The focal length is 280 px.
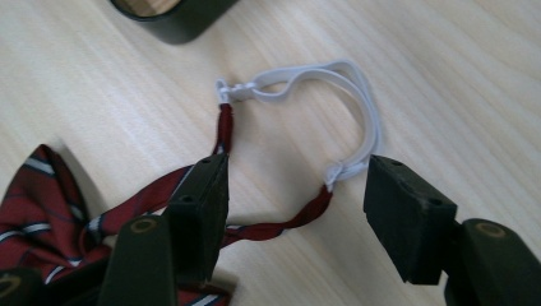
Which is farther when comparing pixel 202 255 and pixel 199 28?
pixel 199 28

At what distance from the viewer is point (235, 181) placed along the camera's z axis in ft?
0.454

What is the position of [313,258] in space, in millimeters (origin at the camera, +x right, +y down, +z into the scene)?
(22, 51, 136)

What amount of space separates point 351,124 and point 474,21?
0.074 m

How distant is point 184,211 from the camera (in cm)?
6.7

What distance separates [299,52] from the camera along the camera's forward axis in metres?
0.135

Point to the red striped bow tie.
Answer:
(58, 196)

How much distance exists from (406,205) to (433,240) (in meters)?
0.010

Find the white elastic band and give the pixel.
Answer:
(366, 106)

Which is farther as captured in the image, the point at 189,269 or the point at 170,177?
the point at 170,177

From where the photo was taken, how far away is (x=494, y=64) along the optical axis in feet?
0.420

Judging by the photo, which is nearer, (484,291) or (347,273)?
(484,291)

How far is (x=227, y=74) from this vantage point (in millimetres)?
138

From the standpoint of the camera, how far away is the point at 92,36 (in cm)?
14.3

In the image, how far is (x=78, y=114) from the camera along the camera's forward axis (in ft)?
0.473

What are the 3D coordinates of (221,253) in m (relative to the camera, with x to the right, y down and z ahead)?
(-0.024, 0.050, 0.139)

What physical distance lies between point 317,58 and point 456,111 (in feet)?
0.231

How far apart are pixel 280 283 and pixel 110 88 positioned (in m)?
0.132

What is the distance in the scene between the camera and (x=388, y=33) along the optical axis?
0.132m
